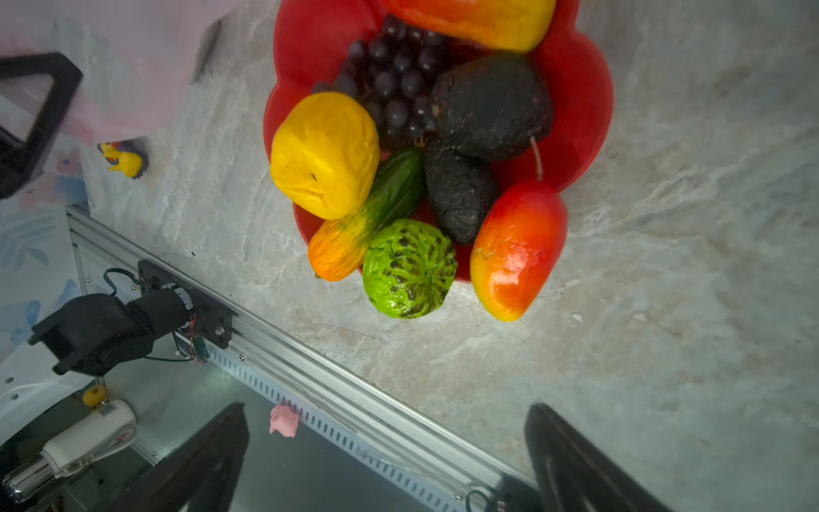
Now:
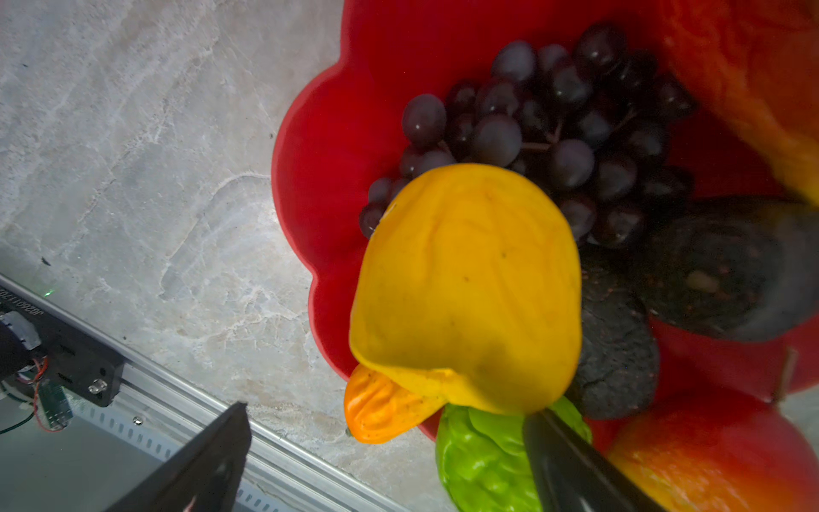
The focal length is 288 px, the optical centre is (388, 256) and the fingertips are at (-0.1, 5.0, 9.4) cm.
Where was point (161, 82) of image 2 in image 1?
[230, 132]
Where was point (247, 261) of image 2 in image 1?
[281, 220]
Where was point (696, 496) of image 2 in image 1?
[492, 245]
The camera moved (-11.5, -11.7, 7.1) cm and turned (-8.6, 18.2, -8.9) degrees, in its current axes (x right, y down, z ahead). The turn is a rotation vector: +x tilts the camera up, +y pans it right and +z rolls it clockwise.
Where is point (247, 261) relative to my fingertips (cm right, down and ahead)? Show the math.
Same point in image 1: (281, 220)
Lens distortion: small
Corrected for the turn = (281, 220) rotated by (8.6, -18.2, 8.9) degrees = (164, 134)
Parallax in y = 134 - 261 = -127 px
Pixels from centre = 134 - 256 = -122 px
Depth = (focal length × move down - pixels from centre × move ahead) / parallax = (288 × (-11.7) - (-122) × 7.1) / (-127) = (-3369.6 - (-866.2)) / (-127) = -2503.4 / (-127) = 19.7 cm
Right of the camera = (x - centre x) × depth / focal length = (247 - 388) × 19.7 / 288 = -9.6 cm
Down from the camera = (y - centre y) × depth / focal length = (261 - 256) × 19.7 / 288 = 0.3 cm
Offset = (right, down, depth) - fingertips = (-9.6, 0.3, 19.7) - (-0.1, 5.0, 9.4) = (-9.5, -4.7, 10.3) cm
Between the fingers? no
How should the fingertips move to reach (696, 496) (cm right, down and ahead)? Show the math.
Same point in image 1: (492, 245)
Lens distortion: small
Corrected for the turn = (492, 245) rotated by (8.6, -18.2, 8.9) degrees = (401, 212)
Parallax in x = 401 - 696 = -295 px
Pixels from centre = 401 - 388 = 13 px
Depth = (focal length × move right - pixels from centre × move ahead) / parallax = (288 × (-11.5) - 13 × 7.1) / (-295) = (-3312 - 92.3) / (-295) = -3404.3 / (-295) = 11.5 cm
Right of the camera ≈ 12.4 cm
Down from the camera ≈ 9.0 cm
Offset = (right, down, depth) - fingertips = (12.4, 9.0, 11.5) - (-0.1, 5.0, 9.4) = (12.5, 4.0, 2.1) cm
Between the fingers? no
